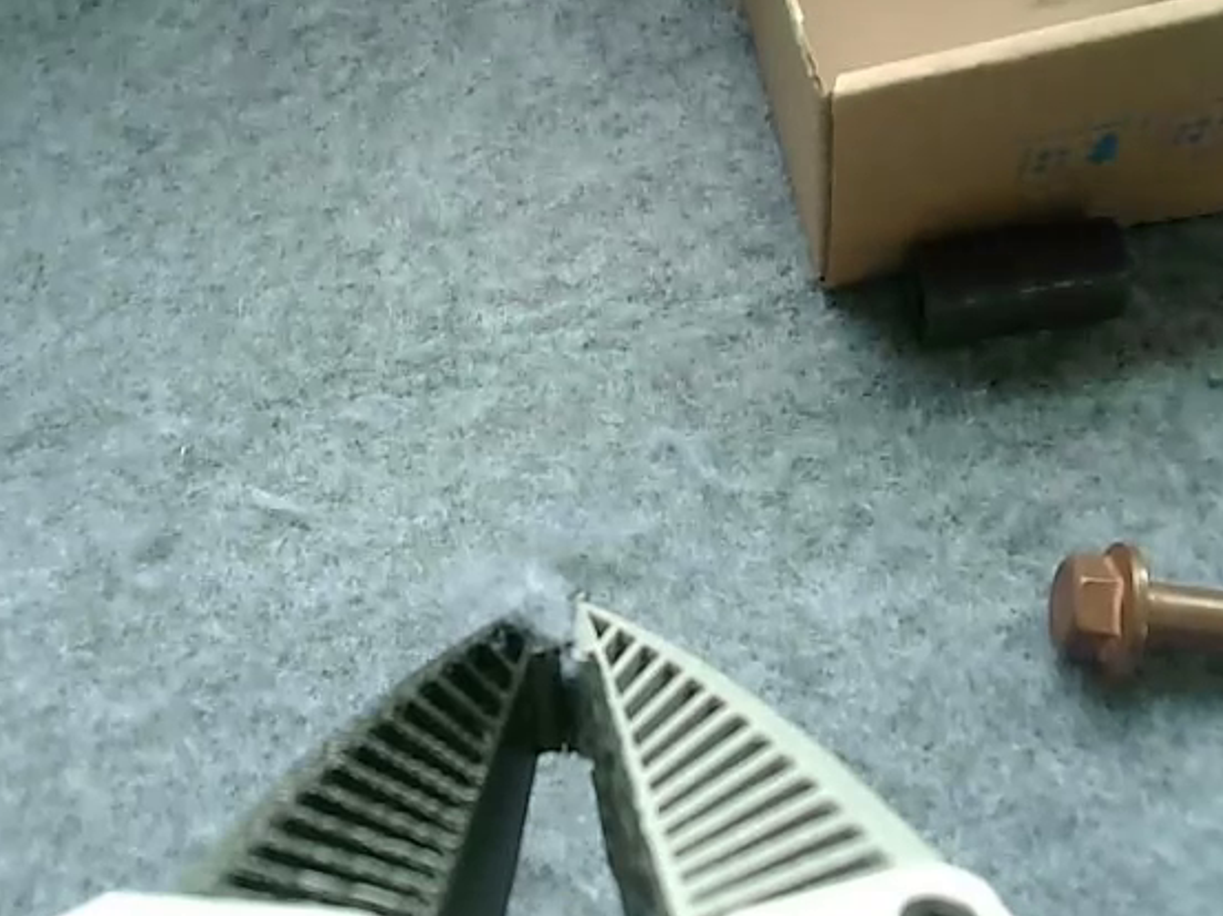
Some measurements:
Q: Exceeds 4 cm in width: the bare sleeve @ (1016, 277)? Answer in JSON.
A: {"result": false}
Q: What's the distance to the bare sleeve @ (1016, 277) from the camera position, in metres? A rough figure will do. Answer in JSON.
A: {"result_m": 0.17}
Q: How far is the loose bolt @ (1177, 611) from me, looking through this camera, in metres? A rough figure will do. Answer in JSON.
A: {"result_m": 0.15}
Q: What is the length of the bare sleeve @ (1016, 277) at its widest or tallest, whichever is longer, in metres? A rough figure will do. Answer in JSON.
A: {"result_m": 0.03}
